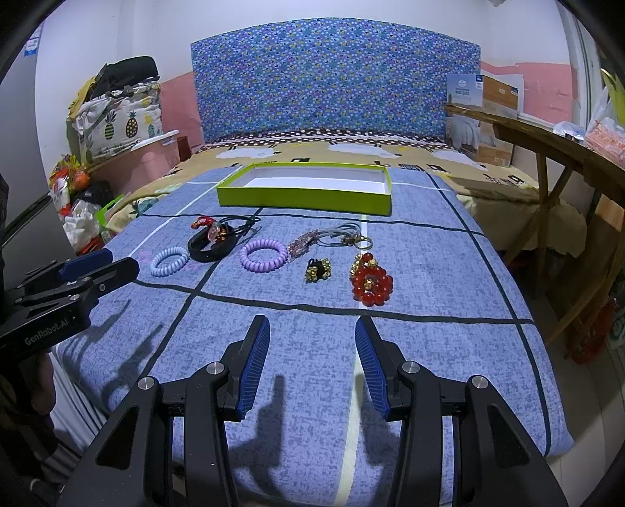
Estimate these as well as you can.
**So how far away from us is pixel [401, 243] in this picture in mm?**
Maybe 268 millimetres.

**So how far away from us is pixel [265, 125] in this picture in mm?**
Maybe 1383 millimetres.

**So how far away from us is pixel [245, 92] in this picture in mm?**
Maybe 1240 millimetres.

